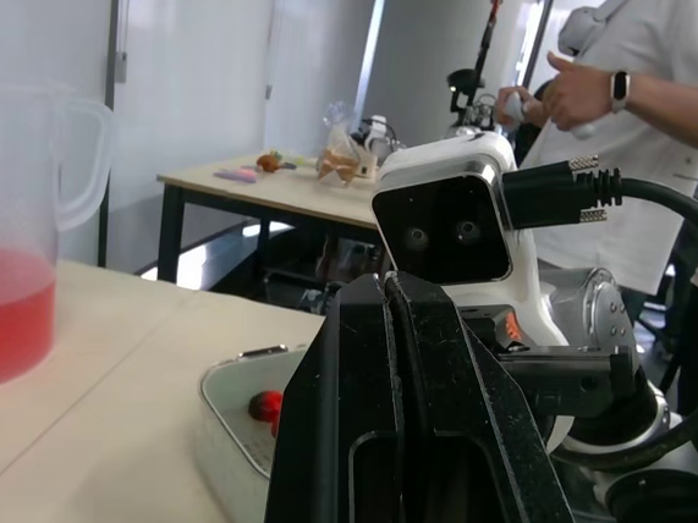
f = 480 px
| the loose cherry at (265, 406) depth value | 39.2 centimetres |
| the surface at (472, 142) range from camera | 15.8 centimetres |
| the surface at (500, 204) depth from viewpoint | 15.3 centimetres |
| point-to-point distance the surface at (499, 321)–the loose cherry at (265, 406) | 28.6 centimetres |
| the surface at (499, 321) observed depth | 15.1 centimetres |
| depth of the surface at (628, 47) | 87.5 centimetres |
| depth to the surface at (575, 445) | 24.1 centimetres |
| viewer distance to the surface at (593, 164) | 14.2 centimetres |
